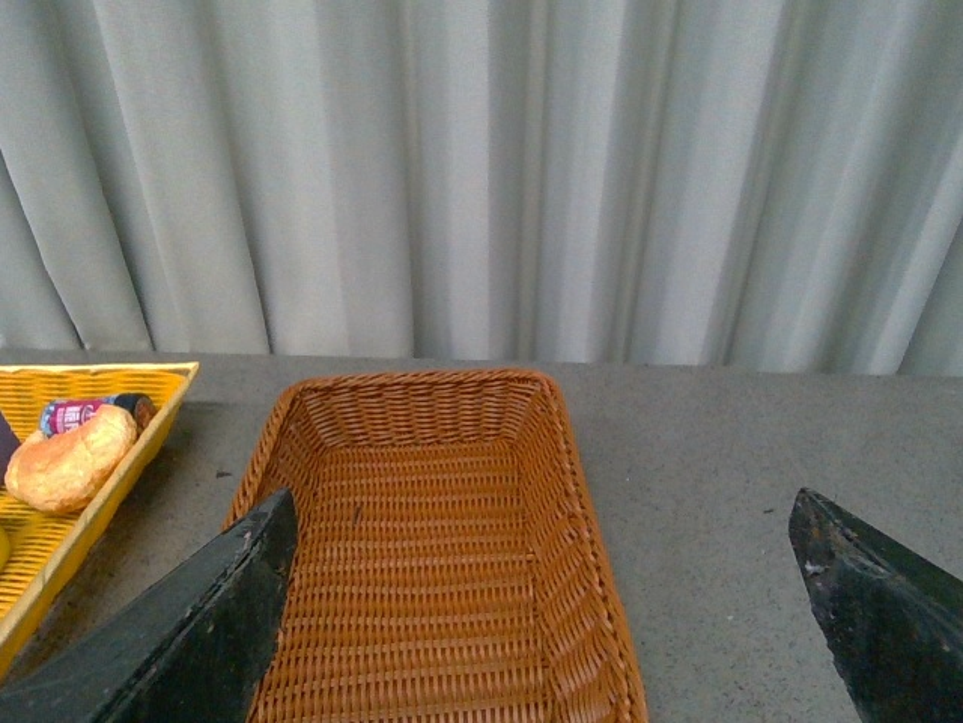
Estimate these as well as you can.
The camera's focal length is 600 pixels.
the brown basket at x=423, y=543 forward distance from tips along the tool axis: 24.7cm.
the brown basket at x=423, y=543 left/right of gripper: Left.
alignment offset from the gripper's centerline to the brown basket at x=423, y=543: Left: 5.3cm; down: 26.8cm.
